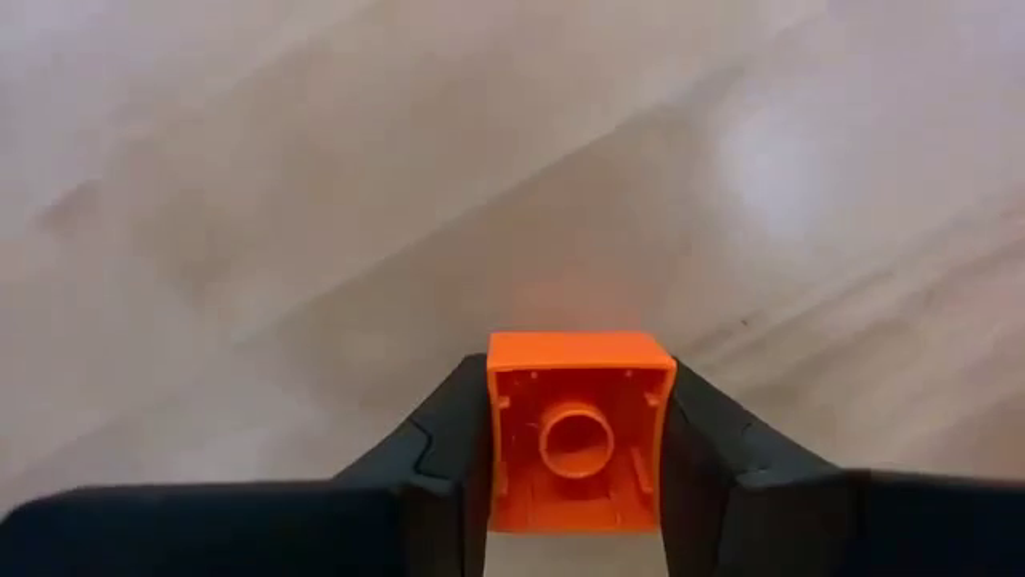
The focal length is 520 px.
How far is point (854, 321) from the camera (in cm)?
10.4
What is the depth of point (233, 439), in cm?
11.3
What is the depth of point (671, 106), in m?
0.10
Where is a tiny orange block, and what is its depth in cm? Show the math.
Location: (578, 383)
Endpoints: (581, 334), (581, 531)
Size in the image = 531 - 334 = 197 px
Real size ≈ 3.6 cm
Distance = focal length × real size / size in the image = 520 × 3.6 / 197 = 9.5 cm
